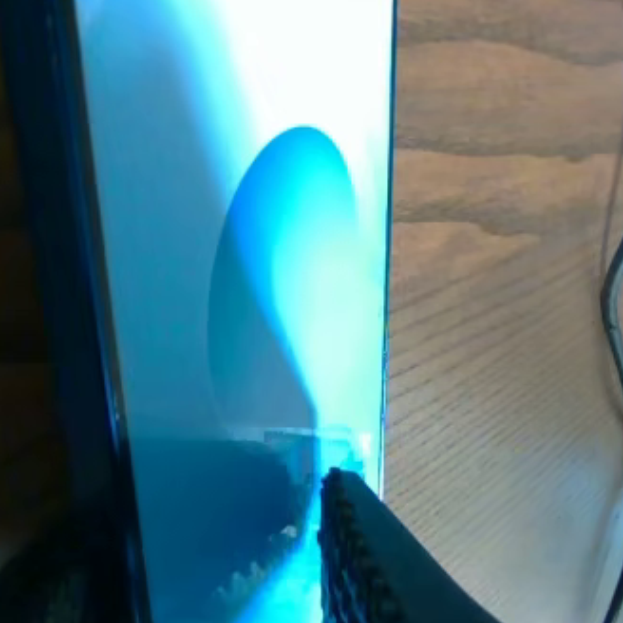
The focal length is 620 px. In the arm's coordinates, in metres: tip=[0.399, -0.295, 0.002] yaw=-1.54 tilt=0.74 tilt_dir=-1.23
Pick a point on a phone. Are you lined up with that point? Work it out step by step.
Phone: pixel (198, 52)
Where the gripper would land if it went straight down: (224, 502)
Error right in the image ≈ -0.008 m
Error up in the image ≈ 0.064 m
Image right, in the arm's axes = (cos(yaw), sin(yaw)) = (cos(-1.54), sin(-1.54)) = (0.031, -1.000)
Image up, in the arm's axes = (-sin(yaw), cos(yaw)) = (1.000, 0.031)
Move = error right · image right + error up · image up = -0.008 · (0.031, -1.000) + 0.064 · (1.000, 0.031) = (0.064, 0.010) m
New position = tip + move = (0.399, -0.295) + (0.064, 0.010) = (0.463, -0.285) m
Distance to move = √(0.064² + 0.010²) = 0.065 m
Lined up (within 0.02 m)? 0.065 ≥ 0.02, so no
